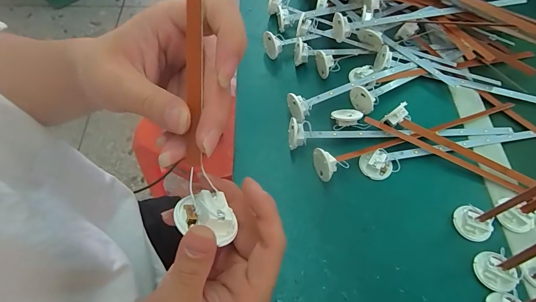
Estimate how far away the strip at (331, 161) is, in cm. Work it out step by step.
Edges: (312, 155), (511, 106)
True size ≈ 25.1 cm
Size in the image = √((511 − 312)² + (155 − 106)²) = 205 px
Focal length ≈ 310 px
Distance from the camera = focal length × true size ÷ size in the image = 310 × 25.1 ÷ 205 = 38.0 cm
